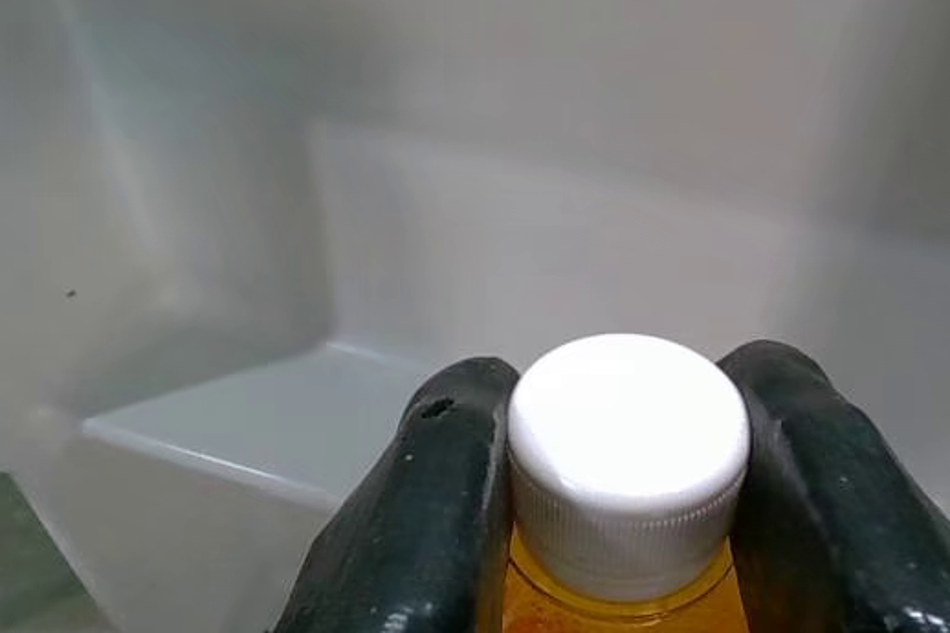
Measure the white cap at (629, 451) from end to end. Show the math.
Real span: about 3.1 cm
Edges: (629, 334), (629, 600)
Span in the image = 600 - 334 = 266 px
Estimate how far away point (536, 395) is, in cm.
8.3
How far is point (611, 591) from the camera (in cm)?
8.2
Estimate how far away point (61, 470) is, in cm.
25.7
